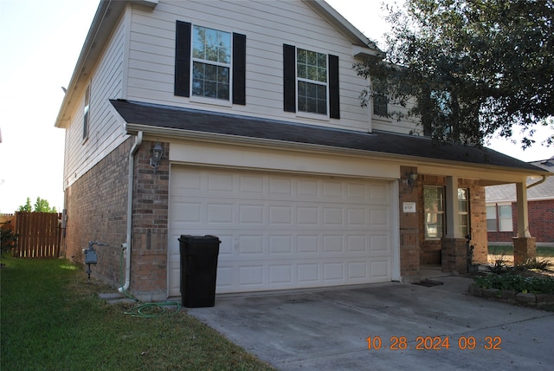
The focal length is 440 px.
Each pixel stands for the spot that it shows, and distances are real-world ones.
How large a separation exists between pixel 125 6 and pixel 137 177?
3766 mm

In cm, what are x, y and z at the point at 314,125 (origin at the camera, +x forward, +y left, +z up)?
(1056, -90, 144)

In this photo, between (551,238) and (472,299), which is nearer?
(472,299)

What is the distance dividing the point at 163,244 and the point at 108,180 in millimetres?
2989

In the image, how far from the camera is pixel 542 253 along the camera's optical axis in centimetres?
1844

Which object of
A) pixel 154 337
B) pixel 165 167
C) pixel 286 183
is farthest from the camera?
pixel 286 183

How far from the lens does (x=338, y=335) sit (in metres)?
5.60

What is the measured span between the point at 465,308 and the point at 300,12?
25.1 feet

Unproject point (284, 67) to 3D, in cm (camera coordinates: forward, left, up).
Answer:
(1034, -17, 278)

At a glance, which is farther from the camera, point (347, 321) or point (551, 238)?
point (551, 238)

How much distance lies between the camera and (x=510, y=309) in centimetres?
749

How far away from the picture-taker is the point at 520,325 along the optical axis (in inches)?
251

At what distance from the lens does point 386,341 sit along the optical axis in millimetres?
5414

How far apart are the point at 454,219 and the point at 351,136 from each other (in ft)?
12.3

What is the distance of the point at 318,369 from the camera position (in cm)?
436

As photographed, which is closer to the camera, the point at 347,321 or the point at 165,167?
the point at 347,321

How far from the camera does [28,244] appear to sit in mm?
16875

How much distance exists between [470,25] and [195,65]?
5734mm

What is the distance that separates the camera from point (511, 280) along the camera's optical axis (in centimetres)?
842

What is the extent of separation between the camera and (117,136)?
29.6 ft

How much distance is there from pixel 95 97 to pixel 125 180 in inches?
194

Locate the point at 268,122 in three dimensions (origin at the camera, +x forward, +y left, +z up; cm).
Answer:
(977, 18, 139)

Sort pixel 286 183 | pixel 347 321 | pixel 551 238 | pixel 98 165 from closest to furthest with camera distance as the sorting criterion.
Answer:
pixel 347 321, pixel 286 183, pixel 98 165, pixel 551 238
